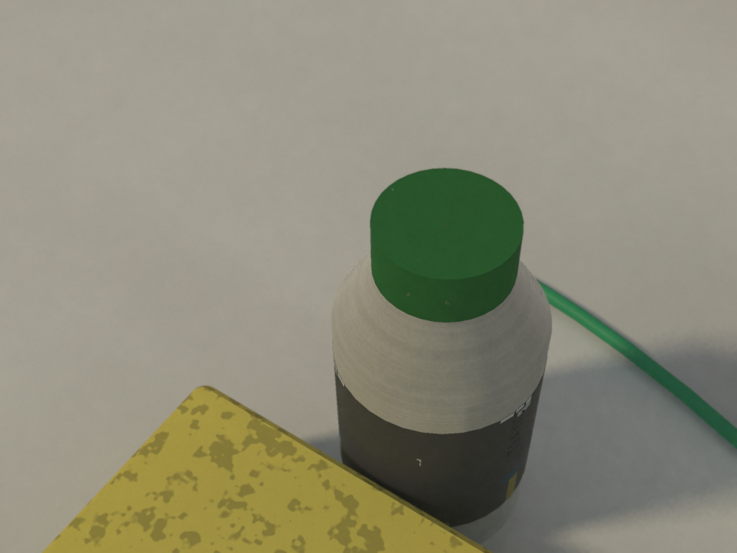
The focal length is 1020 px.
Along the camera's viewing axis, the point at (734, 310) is 30.6 cm out.
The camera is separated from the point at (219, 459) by 23.5 cm.
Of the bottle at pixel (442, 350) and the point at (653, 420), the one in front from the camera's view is the bottle at pixel (442, 350).
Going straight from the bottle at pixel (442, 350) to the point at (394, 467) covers 4.0 cm.
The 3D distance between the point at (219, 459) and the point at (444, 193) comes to 8.3 cm.
